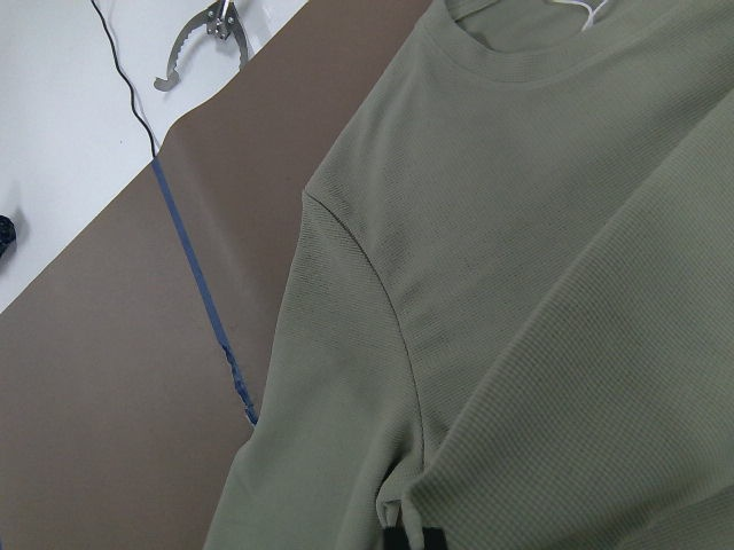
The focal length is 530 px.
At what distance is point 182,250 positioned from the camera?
47.1 centimetres

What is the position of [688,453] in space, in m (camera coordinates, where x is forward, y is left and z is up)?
(0.205, -0.124, -0.070)

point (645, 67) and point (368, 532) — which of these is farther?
point (368, 532)

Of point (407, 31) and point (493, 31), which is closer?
point (493, 31)

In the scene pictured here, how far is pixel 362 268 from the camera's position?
37.0cm

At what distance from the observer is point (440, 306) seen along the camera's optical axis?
1.121 feet

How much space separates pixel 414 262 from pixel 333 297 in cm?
6.7

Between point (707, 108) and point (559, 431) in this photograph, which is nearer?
point (559, 431)

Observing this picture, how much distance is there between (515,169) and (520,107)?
3.9 cm

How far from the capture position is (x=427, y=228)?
0.35m

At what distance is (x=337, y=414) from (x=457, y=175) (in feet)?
0.60

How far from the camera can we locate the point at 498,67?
33.7 centimetres

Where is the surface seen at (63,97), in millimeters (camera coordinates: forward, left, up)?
(777, 448, 258)

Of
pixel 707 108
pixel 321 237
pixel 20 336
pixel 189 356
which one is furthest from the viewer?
pixel 20 336

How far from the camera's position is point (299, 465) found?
0.38m

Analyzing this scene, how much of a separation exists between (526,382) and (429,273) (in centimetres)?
16.2

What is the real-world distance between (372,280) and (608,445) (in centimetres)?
19.9

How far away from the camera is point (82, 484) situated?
0.51m

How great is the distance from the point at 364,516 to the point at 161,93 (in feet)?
1.85

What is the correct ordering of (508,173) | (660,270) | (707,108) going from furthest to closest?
1. (508,173)
2. (707,108)
3. (660,270)

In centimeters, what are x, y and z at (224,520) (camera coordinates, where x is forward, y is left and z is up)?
(41.0, 11.2, -19.2)

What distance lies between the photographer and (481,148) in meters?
0.34

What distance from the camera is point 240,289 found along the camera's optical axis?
1.422 ft
